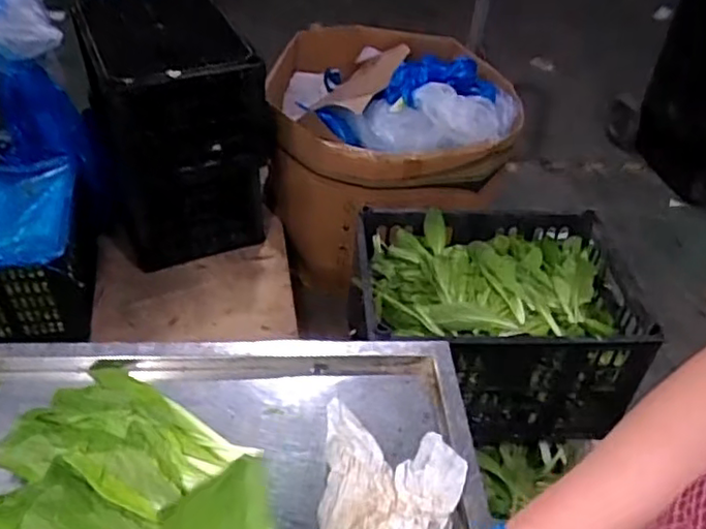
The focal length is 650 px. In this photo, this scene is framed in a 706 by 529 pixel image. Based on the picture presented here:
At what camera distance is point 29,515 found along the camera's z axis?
45.0cm

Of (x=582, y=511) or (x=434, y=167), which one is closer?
(x=582, y=511)

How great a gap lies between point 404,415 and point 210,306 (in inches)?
35.81

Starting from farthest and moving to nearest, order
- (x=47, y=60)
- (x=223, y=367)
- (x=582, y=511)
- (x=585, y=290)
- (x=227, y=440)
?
1. (x=47, y=60)
2. (x=585, y=290)
3. (x=223, y=367)
4. (x=227, y=440)
5. (x=582, y=511)

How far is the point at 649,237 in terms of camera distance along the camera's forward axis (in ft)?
6.113

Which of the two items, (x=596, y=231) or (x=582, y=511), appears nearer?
(x=582, y=511)

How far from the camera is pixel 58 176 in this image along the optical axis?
4.332 ft

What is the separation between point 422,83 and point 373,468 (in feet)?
3.279

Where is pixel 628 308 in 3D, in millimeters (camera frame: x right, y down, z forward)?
(444, 71, 1064)

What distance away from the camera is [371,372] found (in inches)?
26.09

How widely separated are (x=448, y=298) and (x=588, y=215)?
0.323 metres

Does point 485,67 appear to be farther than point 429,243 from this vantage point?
Yes

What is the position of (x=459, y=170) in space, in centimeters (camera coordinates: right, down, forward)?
(23.9, -21.0, 147.9)

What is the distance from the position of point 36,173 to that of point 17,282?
0.248m

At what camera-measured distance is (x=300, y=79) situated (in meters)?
1.630

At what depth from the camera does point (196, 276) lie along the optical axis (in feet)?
4.975

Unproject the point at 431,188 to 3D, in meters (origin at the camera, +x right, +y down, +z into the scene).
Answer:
(0.177, -0.172, 1.487)

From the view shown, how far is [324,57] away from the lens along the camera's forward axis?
5.222 ft

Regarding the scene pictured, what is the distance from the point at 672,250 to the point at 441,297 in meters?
1.067

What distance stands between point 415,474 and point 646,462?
228 millimetres

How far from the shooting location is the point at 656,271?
5.818ft

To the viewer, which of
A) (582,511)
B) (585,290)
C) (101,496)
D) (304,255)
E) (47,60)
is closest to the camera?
(582,511)

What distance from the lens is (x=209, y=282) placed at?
1.503 meters
